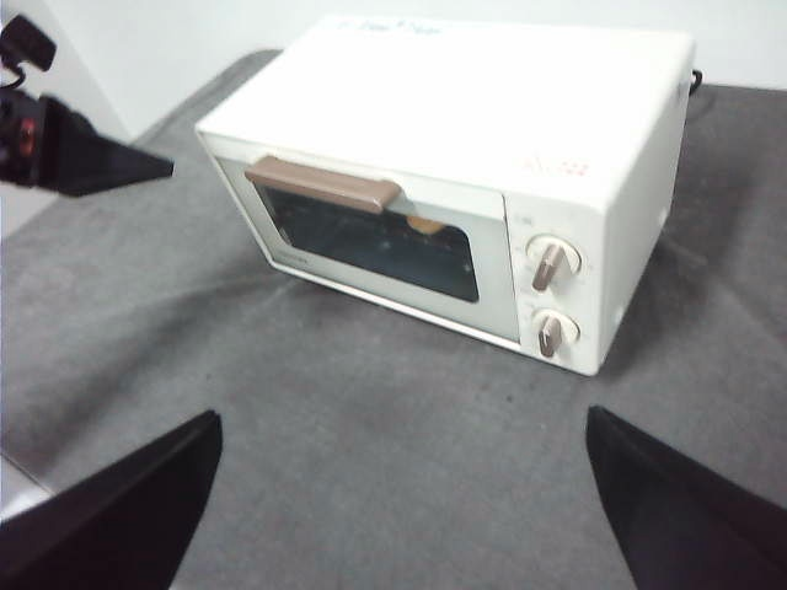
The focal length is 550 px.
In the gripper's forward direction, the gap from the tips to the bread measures 12.3 inches.
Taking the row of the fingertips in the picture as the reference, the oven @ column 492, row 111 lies above it.
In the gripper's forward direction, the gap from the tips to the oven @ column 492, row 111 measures 12.8 inches.
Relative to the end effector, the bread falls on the right.
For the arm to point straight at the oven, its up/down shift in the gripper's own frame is 1.9 inches up.
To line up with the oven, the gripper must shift right.
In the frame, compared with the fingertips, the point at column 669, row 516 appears lower.
